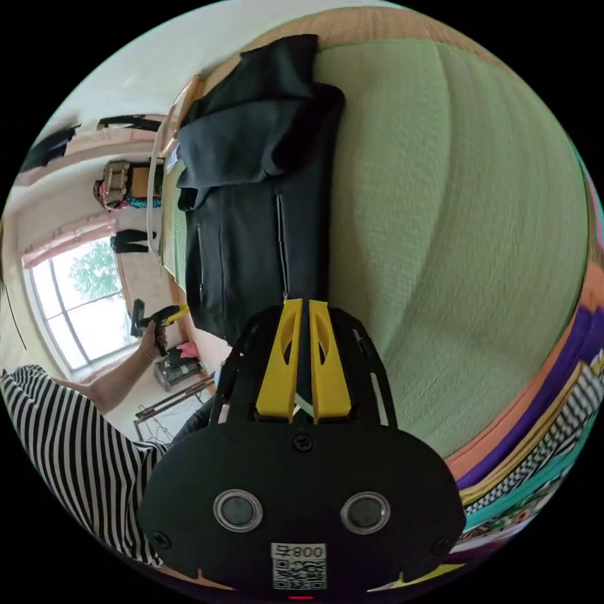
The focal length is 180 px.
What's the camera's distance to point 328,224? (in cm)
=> 19.8
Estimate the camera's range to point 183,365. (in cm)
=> 352.9
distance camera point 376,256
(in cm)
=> 17.3
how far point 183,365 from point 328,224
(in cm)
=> 468.8
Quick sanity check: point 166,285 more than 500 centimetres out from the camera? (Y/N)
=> N
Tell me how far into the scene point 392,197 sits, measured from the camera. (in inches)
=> 5.6
